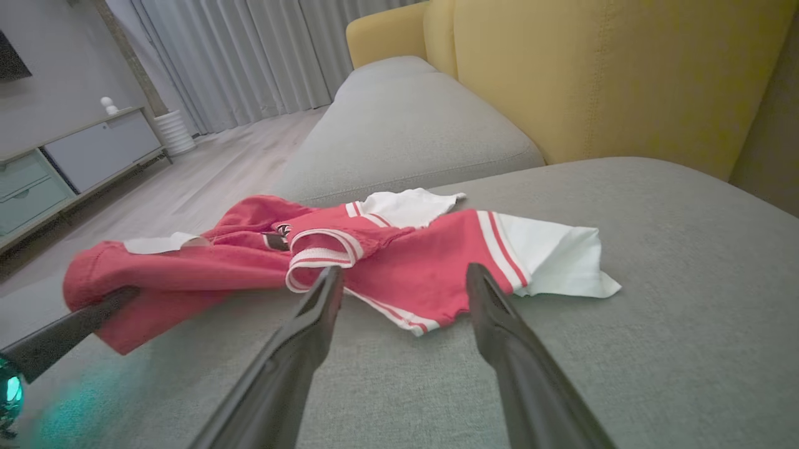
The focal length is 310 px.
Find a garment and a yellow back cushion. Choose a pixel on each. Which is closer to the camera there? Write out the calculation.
Garment: at (405, 255), depth ≈ 24.9 cm
Yellow back cushion: at (593, 75), depth ≈ 45.2 cm
Depths: 24.9 < 45.2
Closer: garment
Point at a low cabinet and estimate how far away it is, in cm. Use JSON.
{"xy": [74, 156], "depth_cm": 183.1}
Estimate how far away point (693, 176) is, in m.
0.337
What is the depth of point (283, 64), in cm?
319.7
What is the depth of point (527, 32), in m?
0.597
